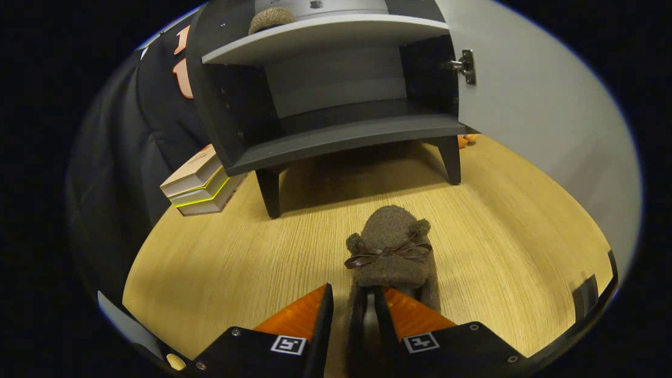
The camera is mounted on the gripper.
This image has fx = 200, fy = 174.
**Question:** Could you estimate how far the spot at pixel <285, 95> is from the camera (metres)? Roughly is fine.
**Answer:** 0.42 m.

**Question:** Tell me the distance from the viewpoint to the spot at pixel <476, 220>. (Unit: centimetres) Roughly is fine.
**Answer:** 22 cm.

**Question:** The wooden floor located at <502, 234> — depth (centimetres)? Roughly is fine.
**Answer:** 19 cm.

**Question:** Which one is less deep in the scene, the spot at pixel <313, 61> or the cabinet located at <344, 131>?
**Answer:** The cabinet located at <344, 131>.

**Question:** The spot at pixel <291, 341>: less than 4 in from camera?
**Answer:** Yes.

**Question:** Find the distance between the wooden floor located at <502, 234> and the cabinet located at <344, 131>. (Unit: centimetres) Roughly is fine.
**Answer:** 26 cm.

